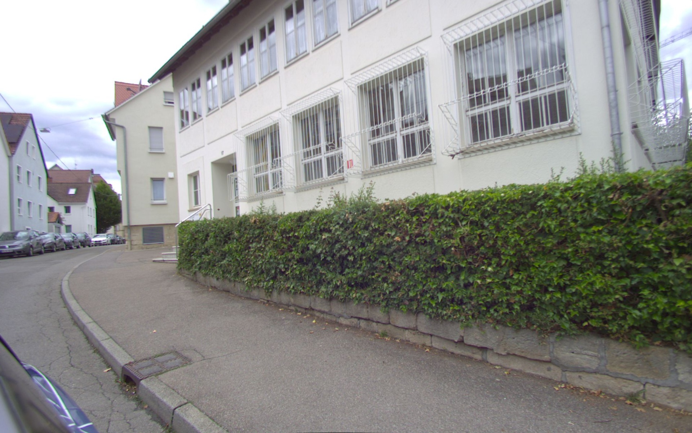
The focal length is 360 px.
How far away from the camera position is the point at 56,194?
4927 centimetres

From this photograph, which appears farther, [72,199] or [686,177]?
[72,199]

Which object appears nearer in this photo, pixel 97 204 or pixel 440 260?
pixel 440 260

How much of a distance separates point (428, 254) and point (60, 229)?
2025 inches

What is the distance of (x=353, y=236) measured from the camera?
427 cm

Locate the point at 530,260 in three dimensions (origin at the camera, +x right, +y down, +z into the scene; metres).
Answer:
(1.57, 0.36, 2.97)

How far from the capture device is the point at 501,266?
10.2ft

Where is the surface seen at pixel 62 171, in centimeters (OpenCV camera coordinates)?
(-4814, -730, 6225)

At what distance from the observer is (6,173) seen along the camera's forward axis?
2838cm

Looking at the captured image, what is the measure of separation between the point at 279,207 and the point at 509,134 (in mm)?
6324

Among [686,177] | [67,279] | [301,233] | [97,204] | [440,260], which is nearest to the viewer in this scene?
[686,177]

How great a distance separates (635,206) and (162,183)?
73.4 feet

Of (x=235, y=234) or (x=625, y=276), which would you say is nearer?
(x=625, y=276)

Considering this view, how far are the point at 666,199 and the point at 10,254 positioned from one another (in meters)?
27.1

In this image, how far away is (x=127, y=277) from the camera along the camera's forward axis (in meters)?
8.71

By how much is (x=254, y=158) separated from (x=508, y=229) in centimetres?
850

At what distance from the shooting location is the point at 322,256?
4510 mm

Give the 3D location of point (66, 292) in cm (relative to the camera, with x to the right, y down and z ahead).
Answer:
(-557, 151, 730)

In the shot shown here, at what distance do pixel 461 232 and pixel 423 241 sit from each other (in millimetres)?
378

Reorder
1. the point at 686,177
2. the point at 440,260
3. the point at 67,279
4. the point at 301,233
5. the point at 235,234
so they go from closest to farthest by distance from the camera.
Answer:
1. the point at 686,177
2. the point at 440,260
3. the point at 301,233
4. the point at 235,234
5. the point at 67,279

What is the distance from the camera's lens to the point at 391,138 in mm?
7840

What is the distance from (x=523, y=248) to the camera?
9.74 feet

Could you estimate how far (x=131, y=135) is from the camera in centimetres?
2021
